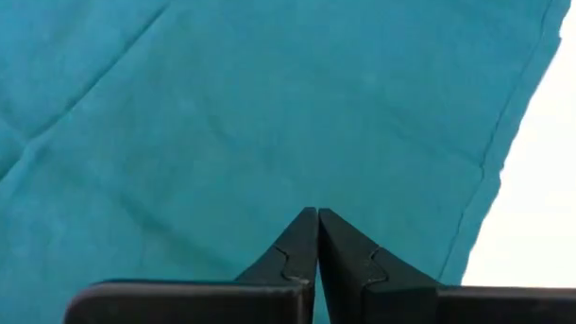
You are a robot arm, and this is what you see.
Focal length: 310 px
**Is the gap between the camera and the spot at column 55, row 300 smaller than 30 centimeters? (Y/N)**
Y

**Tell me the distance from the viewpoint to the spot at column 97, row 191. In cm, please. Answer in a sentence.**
The camera is 15.4 centimeters from the spot at column 97, row 191.

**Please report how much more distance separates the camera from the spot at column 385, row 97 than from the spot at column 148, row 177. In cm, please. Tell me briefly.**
Around 2.7 centimeters deeper.

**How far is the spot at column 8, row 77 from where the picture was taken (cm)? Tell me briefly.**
Looks like 16.6 centimeters.

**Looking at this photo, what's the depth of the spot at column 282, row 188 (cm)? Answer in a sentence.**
I'd estimate 16.3 centimeters.

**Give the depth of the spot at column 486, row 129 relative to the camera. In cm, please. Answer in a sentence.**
It's about 18.6 centimeters away.

